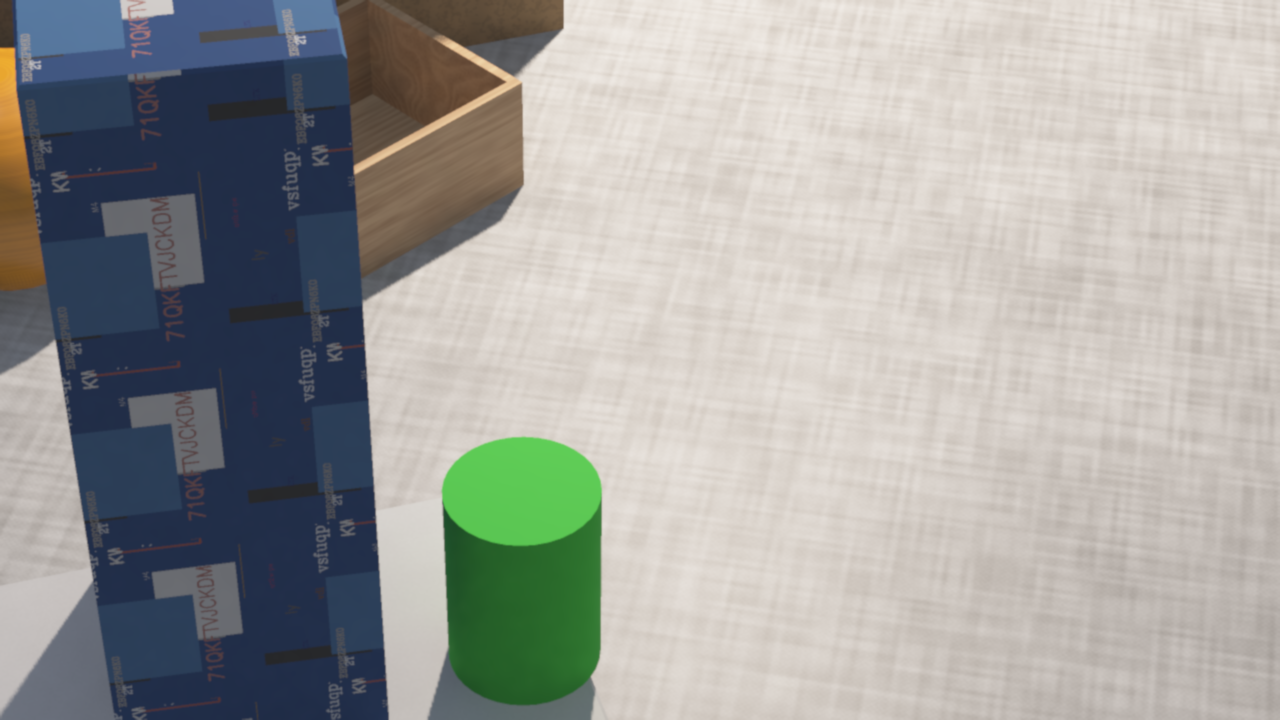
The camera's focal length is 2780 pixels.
[INFO] viewer distance to the cylinder seen at <523, 569> (cm): 65.2
[INFO] the surface at <1254, 85> depth (cm): 106.2
[INFO] how much farther the surface at <1055, 194> is than the surface at <313, 637> (cm): 35.4
[INFO] extra depth of the surface at <682, 110> over the surface at <215, 284> (cm): 46.3
[INFO] 3D distance between the cylinder seen at <523, 569> and the surface at <213, 342> (cm): 10.3
